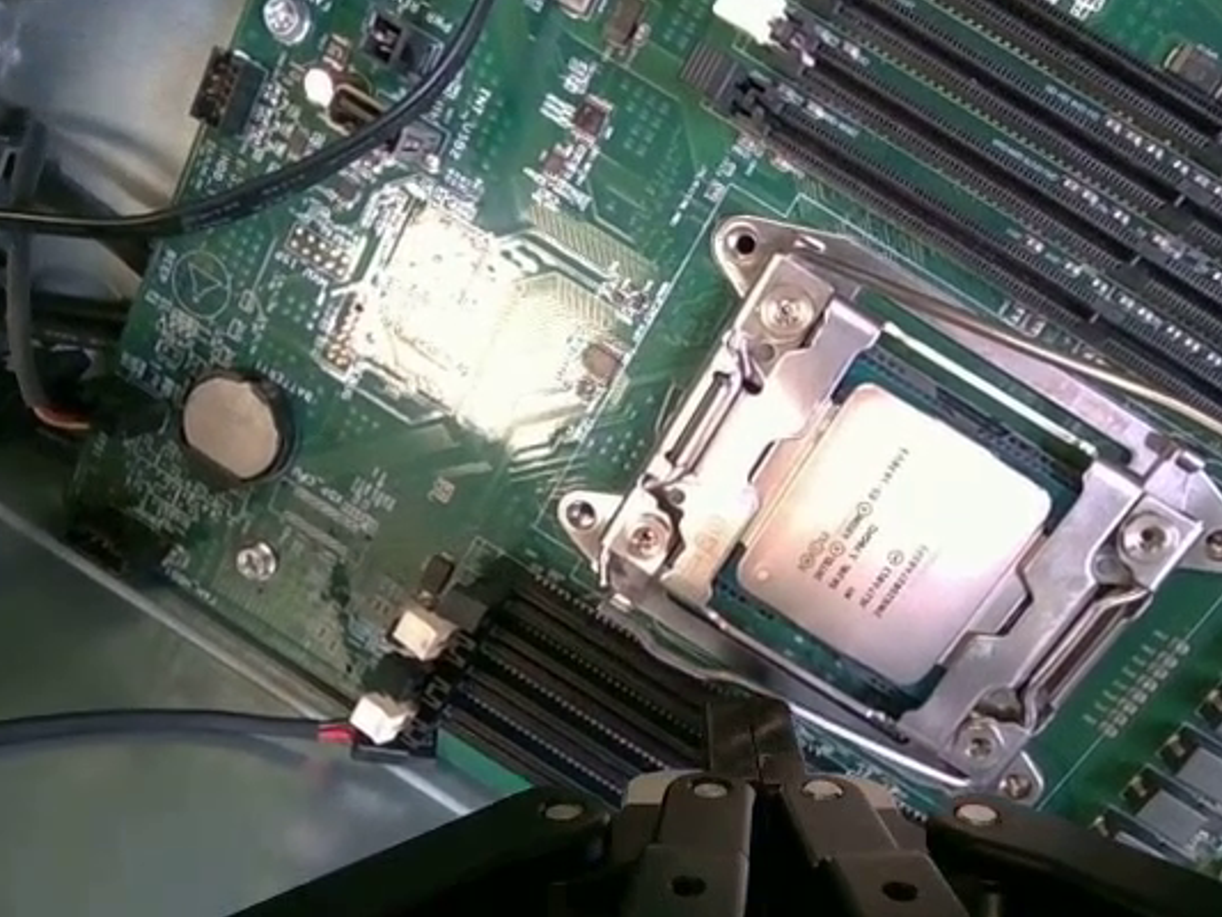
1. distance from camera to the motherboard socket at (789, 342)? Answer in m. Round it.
roughly 0.15 m
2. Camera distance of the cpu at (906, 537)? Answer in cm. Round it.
roughly 15 cm
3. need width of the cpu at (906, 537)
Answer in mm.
roughly 37 mm
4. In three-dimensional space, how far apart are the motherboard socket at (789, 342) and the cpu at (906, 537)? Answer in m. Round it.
roughly 0.04 m
